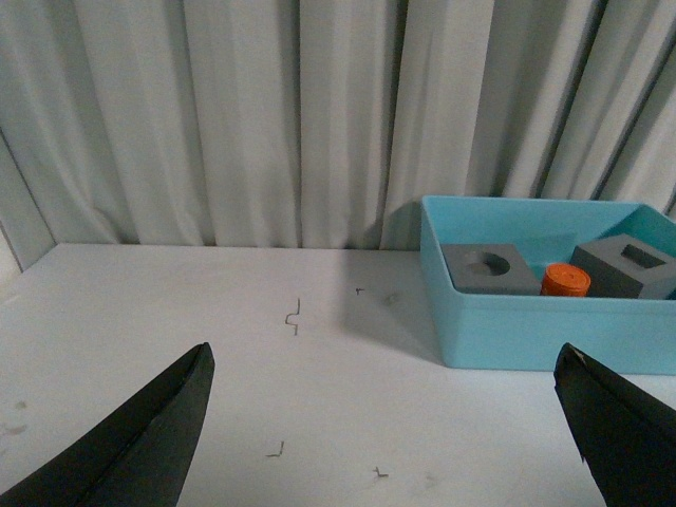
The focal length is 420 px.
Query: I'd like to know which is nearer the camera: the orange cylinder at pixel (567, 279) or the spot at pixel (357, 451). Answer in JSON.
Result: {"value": "spot at pixel (357, 451)"}
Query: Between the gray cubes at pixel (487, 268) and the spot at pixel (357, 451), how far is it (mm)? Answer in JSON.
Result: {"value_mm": 254}
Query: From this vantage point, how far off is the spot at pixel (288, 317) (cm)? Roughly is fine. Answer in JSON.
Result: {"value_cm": 52}
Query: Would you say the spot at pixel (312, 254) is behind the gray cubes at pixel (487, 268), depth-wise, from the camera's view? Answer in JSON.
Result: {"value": true}
